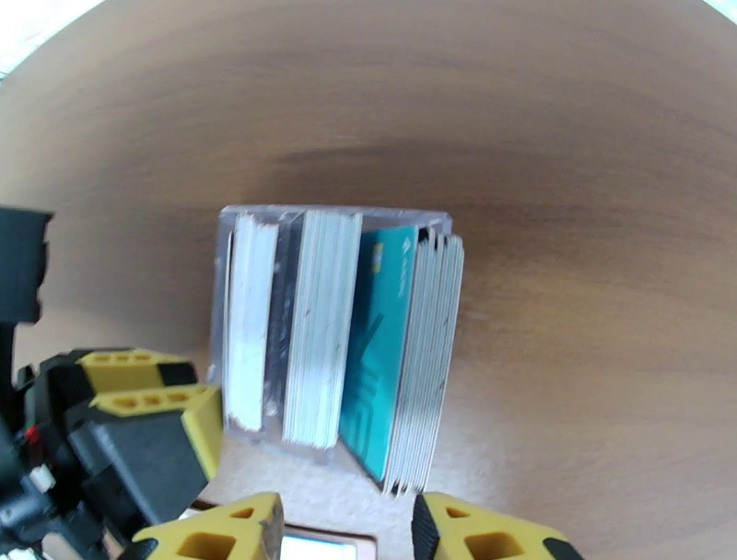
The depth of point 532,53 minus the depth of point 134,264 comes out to -0.051 m.
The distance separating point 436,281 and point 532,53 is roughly 0.169 m.
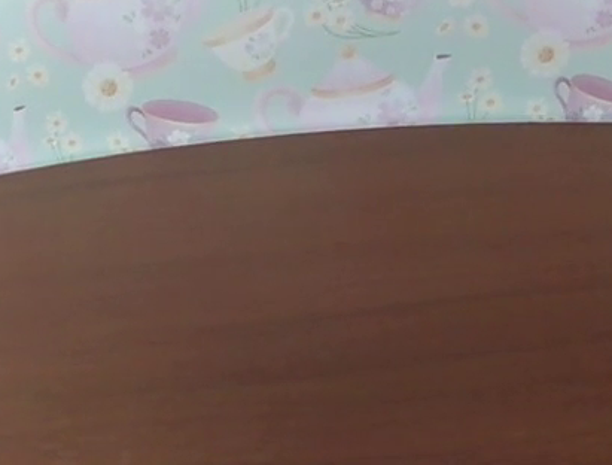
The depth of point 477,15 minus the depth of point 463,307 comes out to 0.137 m.
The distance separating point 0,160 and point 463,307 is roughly 0.382 m.
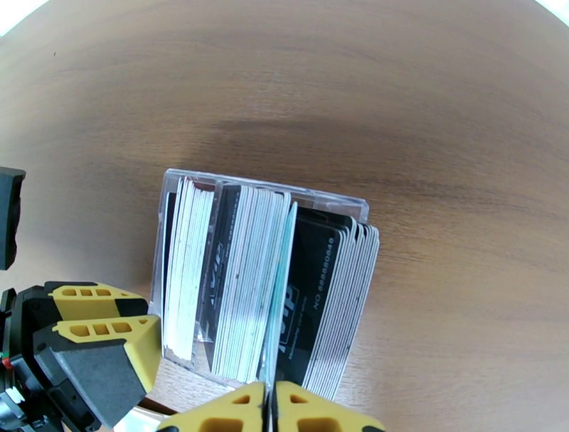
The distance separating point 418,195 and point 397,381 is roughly 0.128 m.
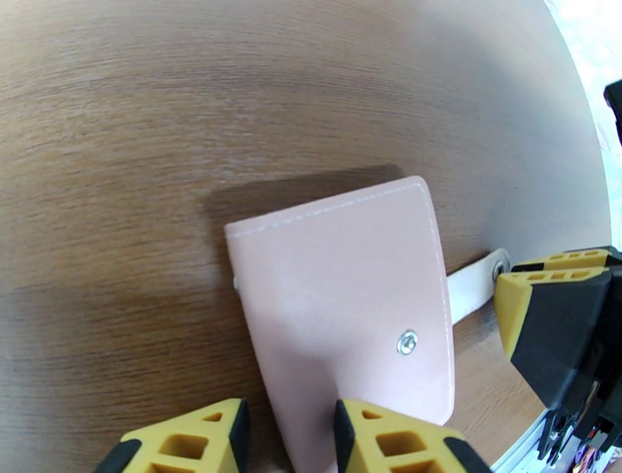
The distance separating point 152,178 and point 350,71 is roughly 0.080 m.
